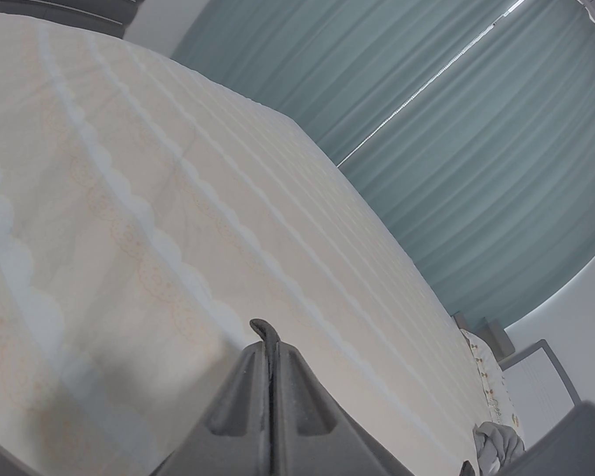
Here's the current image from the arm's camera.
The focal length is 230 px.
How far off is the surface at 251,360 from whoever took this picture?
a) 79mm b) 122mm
a

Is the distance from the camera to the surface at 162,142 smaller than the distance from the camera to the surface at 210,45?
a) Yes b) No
a

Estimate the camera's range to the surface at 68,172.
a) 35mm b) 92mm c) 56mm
b

